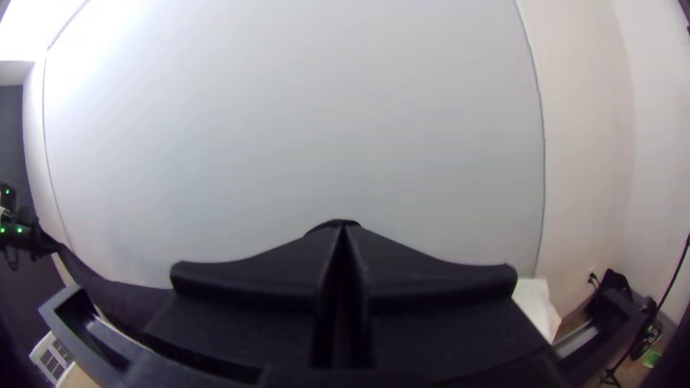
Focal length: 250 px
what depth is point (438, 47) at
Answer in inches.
19.2 inches

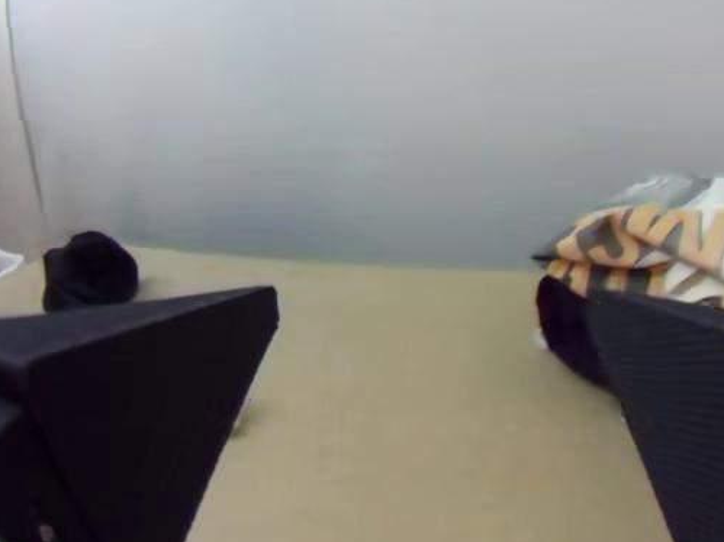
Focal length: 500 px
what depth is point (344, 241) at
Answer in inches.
31.8 inches

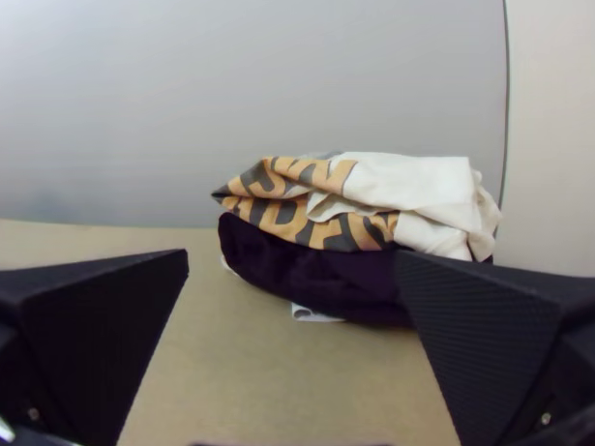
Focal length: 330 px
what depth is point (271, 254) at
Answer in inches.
13.9 inches

